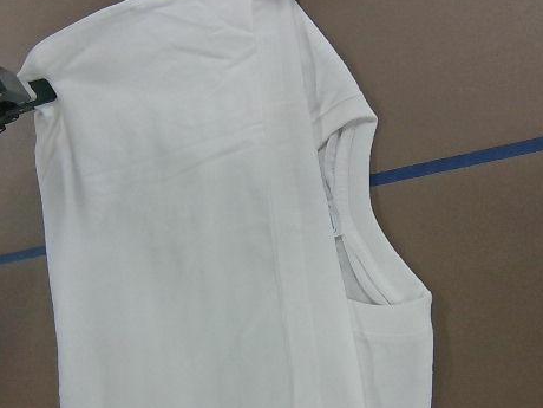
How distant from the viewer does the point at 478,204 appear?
0.38 m

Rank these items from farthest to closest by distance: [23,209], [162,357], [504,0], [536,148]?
[23,209]
[162,357]
[504,0]
[536,148]

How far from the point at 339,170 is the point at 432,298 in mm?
122

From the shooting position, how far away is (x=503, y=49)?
0.40 metres

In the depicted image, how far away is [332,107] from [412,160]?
0.267 feet

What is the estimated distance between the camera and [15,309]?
21.90 inches

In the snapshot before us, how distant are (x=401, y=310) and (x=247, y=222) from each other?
14.7 centimetres

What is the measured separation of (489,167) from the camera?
0.38 metres

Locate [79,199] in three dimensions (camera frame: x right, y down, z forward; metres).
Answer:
(-0.188, -0.005, 0.548)

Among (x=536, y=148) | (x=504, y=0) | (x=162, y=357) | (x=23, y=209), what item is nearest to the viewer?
(x=536, y=148)

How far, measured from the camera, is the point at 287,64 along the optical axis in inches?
18.65

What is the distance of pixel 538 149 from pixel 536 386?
159mm

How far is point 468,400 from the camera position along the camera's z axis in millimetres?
358

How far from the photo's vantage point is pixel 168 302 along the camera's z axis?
1.564 feet

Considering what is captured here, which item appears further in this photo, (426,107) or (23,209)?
(23,209)

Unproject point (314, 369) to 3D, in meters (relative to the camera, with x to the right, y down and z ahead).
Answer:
(0.032, 0.124, 0.406)

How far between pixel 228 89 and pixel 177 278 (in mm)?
174

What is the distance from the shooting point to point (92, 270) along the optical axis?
520 millimetres

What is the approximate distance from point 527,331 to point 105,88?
0.45 metres

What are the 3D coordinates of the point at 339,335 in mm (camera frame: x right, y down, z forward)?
(50, 97, 402)

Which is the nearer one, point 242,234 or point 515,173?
point 515,173

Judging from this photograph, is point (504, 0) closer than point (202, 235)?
Yes

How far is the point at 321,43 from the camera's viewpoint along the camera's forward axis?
46.4 centimetres
